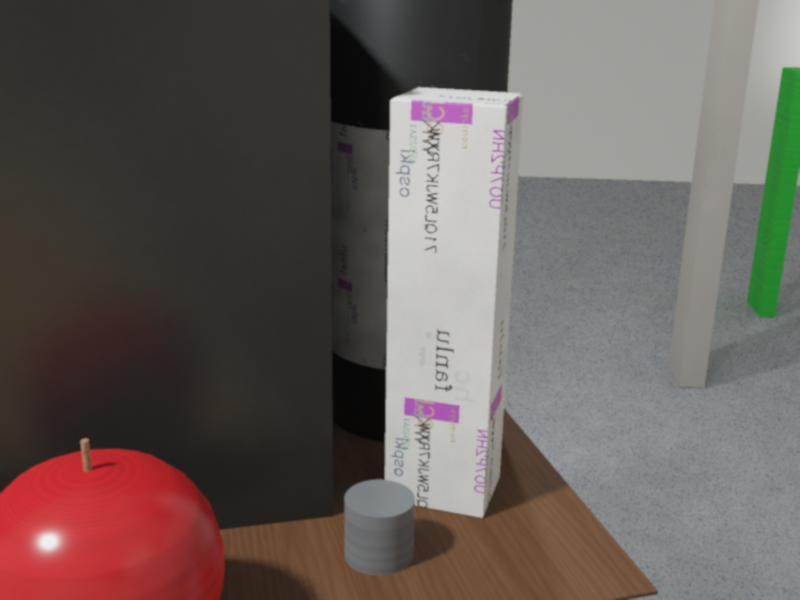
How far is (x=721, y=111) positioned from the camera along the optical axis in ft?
7.507

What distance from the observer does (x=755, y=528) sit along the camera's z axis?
191.5cm

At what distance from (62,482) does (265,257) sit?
0.114 meters

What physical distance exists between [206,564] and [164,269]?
0.114m

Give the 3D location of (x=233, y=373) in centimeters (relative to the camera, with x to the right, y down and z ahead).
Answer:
(-6.6, 2.9, 37.4)

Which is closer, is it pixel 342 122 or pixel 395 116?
pixel 395 116

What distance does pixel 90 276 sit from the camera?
34.8 cm

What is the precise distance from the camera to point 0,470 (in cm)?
36.5

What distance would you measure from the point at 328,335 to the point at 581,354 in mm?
2435

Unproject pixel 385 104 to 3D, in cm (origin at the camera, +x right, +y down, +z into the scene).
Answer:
(-0.6, -8.6, 41.3)

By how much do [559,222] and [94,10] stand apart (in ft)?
12.785

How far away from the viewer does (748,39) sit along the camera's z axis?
2.228 m

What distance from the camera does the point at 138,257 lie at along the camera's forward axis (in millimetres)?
349

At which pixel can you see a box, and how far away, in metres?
(450, 291), 0.377 metres

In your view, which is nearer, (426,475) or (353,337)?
(426,475)

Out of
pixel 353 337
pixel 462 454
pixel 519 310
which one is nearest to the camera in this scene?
pixel 462 454

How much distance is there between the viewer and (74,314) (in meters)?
0.351

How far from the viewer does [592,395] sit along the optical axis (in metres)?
2.487
